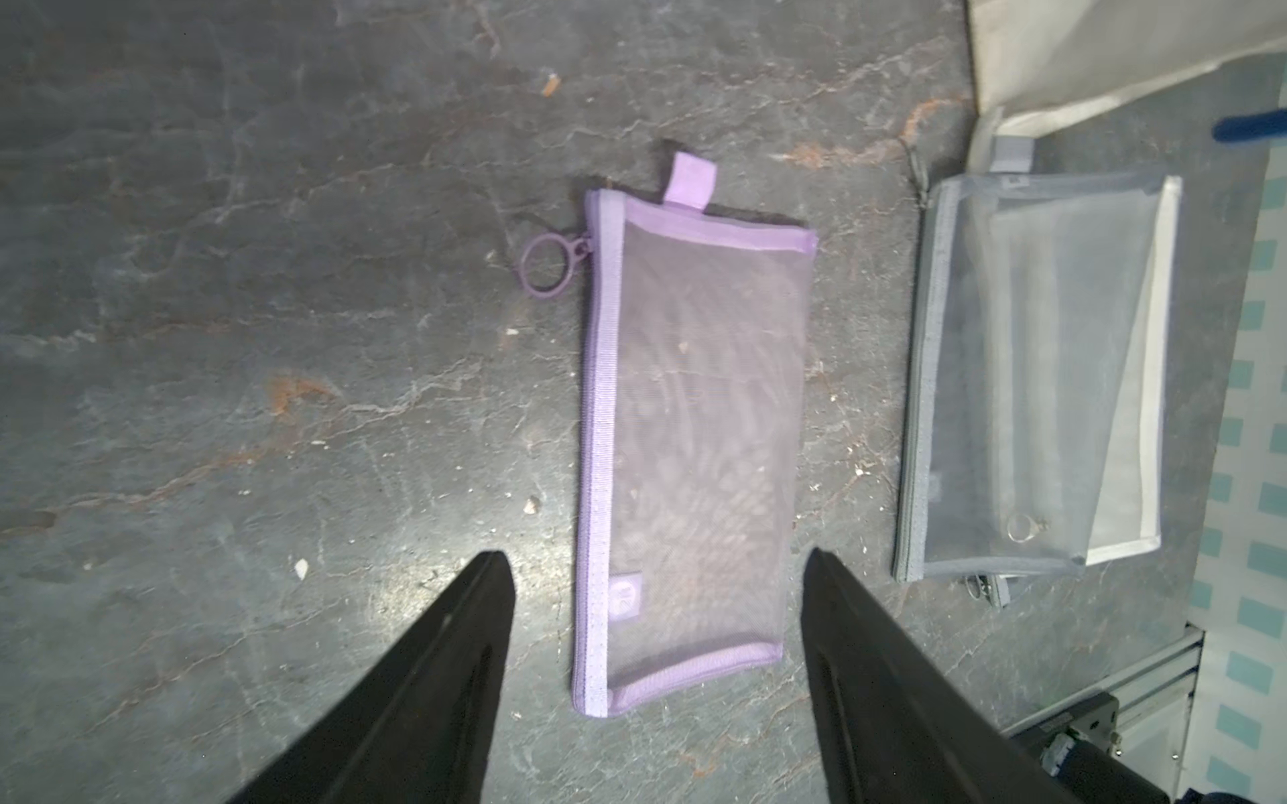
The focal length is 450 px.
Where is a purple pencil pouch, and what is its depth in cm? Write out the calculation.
Pixel: (699, 283)
Endpoints: (672, 175), (711, 678)
Apparent size = √((711 - 672)² + (678 - 175)²) = 505 px
Actual size ≈ 23.3 cm
Depth = focal length · actual size / apparent size = 450 · 23.3 / 505 = 20.8 cm
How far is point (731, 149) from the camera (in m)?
0.210
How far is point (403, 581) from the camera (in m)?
0.174
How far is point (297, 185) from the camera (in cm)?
14.8
